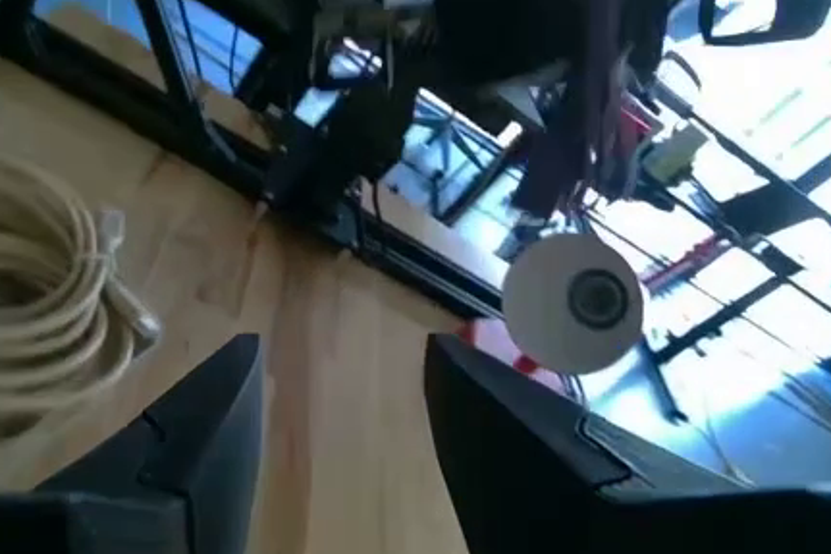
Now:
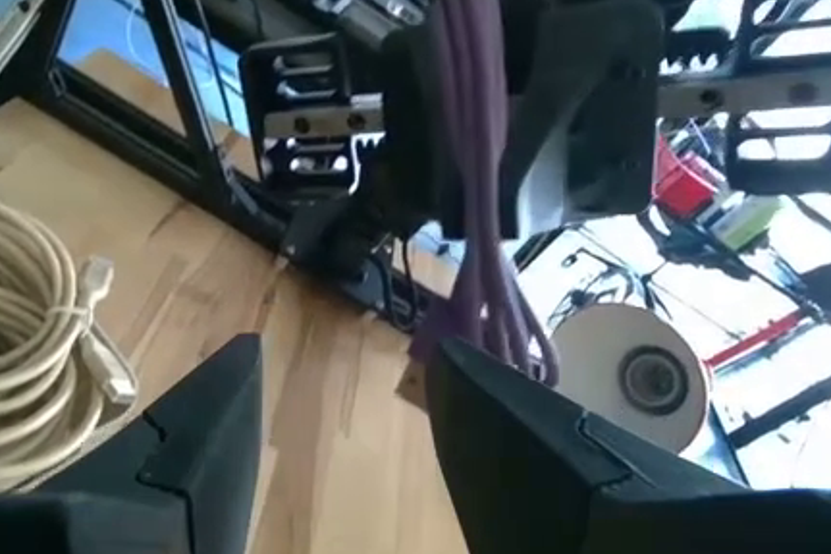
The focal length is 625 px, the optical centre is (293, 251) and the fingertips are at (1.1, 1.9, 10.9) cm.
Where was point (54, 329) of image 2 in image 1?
[83, 275]
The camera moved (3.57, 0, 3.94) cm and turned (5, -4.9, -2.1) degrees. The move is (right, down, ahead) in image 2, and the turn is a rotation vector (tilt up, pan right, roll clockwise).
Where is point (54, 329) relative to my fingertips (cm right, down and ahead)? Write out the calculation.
In image 1: (83, 275)
Lens distortion: small
Corrected for the turn = (83, 275) rotated by (-5, 4.9, 2.1) degrees = (138, 322)
Shift in x = 138 - 54 = 84 px
Pixels from centre = 138 - 293 = -155 px
Depth = (focal length * move right - pixels from centre * move ahead) / shift = (625 * 3.57 - (-155) * 3.94) / 84 = (2231.25 - (-610.7)) / 84 = 2841.95 / 84 = 33.8 cm
Right of the camera = (x - centre x) * depth / focal length = (54 - 293) * 33.8 / 625 = -12.9 cm
Down from the camera = (y - centre y) * depth / focal length = (329 - 251) * 33.8 / 625 = 4.2 cm
Offset = (right, down, depth) - fingertips = (-12.9, 4.2, 33.8) - (1.1, 1.9, 10.9) = (-14.0, 2.3, 22.9) cm
Would closing now pinch that exact spot? no
